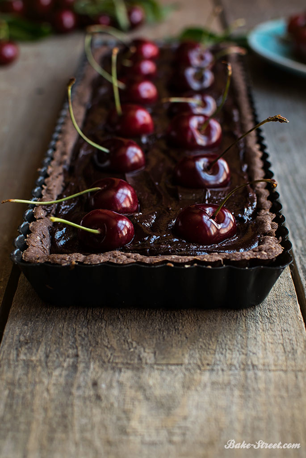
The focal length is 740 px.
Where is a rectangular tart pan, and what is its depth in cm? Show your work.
Pixel: (155, 276)
Edges: (11, 258), (281, 271)
Size in the image = √((281 - 11)² + (271 - 258)²) = 270 px
True size ≈ 11.0 cm
Distance from the camera = focal length × true size / size in the image = 740 × 11.0 / 270 = 30.1 cm
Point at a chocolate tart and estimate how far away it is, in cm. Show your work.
Pixel: (156, 214)
Edges: (30, 209), (282, 221)
Size in the image = √((282 - 30)² + (221 - 209)²) = 252 px
True size ≈ 10.6 cm
Distance from the camera = focal length × true size / size in the image = 740 × 10.6 / 252 = 31.1 cm
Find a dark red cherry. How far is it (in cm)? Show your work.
Pixel: (205, 224)
Edges: (174, 224), (236, 225)
Size in the image = √((236 - 174)² + (225 - 224)²) = 62 px
True size ≈ 2.6 cm
Distance from the camera = focal length × true size / size in the image = 740 × 2.6 / 62 = 31.0 cm
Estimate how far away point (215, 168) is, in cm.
34.3
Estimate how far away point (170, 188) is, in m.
0.346
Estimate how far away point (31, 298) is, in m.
0.320
